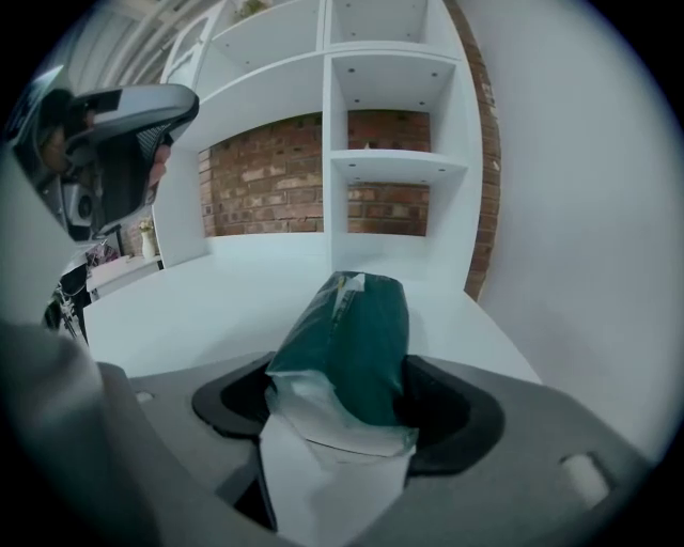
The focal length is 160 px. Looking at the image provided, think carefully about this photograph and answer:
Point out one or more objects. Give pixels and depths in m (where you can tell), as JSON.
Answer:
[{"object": "white wall", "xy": [599, 213]}, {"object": "brick wall", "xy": [267, 192], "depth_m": 0.618}, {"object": "white desk", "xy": [181, 311]}]

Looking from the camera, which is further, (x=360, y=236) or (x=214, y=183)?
(x=214, y=183)

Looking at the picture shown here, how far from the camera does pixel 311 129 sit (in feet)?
1.643

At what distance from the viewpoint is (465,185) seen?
24.8 cm

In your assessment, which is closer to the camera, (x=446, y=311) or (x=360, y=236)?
(x=446, y=311)

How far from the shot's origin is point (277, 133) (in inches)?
20.41

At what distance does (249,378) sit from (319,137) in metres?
0.721

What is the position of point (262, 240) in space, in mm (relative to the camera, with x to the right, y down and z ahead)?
(-324, -123, 604)

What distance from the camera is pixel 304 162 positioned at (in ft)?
1.815

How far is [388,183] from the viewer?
1.755 feet

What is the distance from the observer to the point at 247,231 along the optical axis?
27.46 inches

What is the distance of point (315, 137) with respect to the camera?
0.510 meters

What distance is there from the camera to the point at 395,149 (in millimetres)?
483

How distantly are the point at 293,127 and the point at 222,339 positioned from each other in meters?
0.744

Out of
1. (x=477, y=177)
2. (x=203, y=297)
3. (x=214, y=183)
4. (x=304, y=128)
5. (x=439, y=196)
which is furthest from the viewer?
(x=214, y=183)

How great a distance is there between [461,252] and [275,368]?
36.6 cm

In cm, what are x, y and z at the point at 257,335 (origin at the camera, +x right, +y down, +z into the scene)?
(-11.5, 8.7, 19.3)

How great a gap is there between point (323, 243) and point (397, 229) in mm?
286
